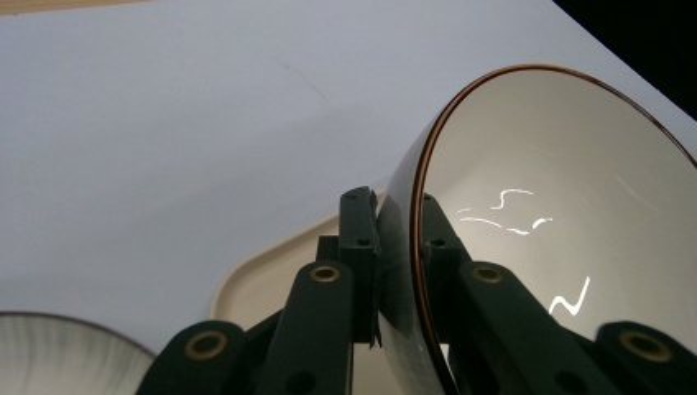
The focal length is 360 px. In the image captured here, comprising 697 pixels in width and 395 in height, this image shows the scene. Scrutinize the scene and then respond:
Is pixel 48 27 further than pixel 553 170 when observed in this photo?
Yes

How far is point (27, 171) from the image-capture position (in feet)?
0.61

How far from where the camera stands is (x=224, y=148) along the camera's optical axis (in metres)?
0.23

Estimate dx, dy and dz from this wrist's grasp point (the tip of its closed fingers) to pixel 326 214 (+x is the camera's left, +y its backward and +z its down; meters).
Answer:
(0.024, -0.112, 0.003)

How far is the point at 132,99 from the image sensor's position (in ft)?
0.75

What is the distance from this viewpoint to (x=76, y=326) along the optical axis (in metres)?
0.14

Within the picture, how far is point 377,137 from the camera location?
273mm

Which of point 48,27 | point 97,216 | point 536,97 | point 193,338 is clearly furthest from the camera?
point 48,27

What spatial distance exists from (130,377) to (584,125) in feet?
0.59

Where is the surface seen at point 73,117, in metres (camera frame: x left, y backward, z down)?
(0.163, -0.210, -0.048)

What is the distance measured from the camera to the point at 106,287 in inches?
6.70

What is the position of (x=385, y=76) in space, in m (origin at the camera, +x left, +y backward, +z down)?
(-0.032, -0.313, -0.106)

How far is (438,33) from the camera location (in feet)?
1.23

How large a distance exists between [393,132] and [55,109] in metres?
0.22

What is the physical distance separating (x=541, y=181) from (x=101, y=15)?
30.7 cm

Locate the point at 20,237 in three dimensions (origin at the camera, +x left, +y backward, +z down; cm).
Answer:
(15.8, -17.1, 1.9)

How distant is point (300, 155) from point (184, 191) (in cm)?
7.6

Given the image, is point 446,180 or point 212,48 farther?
point 212,48

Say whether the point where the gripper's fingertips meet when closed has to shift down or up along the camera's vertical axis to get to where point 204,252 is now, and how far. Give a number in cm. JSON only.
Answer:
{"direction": "down", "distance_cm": 2.2}

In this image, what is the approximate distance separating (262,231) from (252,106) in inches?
3.85

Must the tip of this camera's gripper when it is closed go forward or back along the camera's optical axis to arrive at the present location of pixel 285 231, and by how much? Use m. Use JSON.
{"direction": "forward", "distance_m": 0.098}

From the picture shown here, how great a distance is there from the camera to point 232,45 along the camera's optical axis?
10.99 inches

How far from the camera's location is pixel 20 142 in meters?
0.19

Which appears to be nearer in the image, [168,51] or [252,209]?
[252,209]

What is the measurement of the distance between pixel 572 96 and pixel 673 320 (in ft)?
0.22

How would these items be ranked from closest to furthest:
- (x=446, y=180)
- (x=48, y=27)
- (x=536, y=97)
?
(x=536, y=97) < (x=446, y=180) < (x=48, y=27)

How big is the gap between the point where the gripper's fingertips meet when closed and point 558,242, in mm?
59
